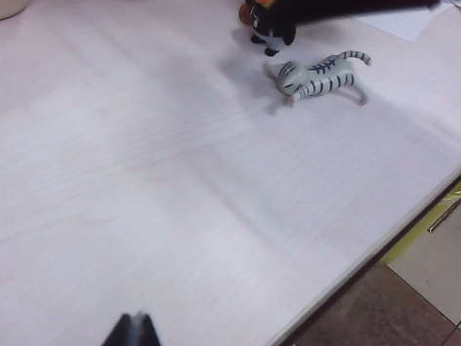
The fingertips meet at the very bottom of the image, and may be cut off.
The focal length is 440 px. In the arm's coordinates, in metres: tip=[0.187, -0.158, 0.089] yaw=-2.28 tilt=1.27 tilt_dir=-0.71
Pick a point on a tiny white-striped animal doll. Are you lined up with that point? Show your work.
Tiny white-striped animal doll: pixel (298, 81)
Spot straight below the gripper: below the image
Offset right in the image ≈ 0.075 m
Offset up in the image ≈ 0.164 m
Image right, in the arm's axes = (cos(yaw), sin(yaw)) = (cos(-2.28), sin(-2.28)) = (-0.651, -0.759)
Image up, in the arm's axes = (-sin(yaw), cos(yaw)) = (0.759, -0.651)
Move = offset right · image right + offset up · image up = 0.075 · (-0.651, -0.759) + 0.164 · (0.759, -0.651) = (0.076, -0.164) m
New position = tip + move = (0.187, -0.158) + (0.076, -0.164) = (0.263, -0.322) m
Distance to move = √(0.076² + (-0.164)²) = 0.181 m
Lined up (within 0.02 m)? 0.181 ≥ 0.02, so no
